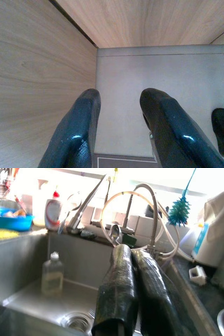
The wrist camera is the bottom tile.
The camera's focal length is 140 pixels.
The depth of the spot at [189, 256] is fifty-one centimetres.
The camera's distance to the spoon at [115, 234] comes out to fifty-five centimetres.
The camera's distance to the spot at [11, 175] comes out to fifty-nine centimetres.
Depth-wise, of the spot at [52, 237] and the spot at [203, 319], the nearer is the spot at [203, 319].
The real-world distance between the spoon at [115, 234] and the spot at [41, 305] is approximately thirty-eight centimetres.
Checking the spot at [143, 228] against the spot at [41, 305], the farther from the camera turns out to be the spot at [143, 228].
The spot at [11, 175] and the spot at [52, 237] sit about thirty-one centimetres from each other.
